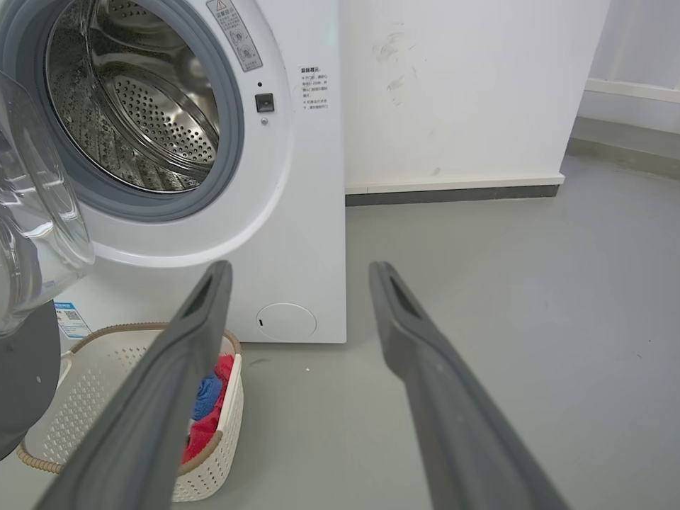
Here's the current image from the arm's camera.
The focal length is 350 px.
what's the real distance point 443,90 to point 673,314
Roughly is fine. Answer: around 0.72 metres
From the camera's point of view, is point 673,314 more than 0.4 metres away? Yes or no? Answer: yes
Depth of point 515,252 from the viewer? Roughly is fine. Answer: around 0.96 metres
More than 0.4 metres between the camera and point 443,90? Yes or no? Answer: yes
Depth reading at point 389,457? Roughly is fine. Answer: around 0.56 metres
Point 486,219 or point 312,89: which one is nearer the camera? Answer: point 312,89
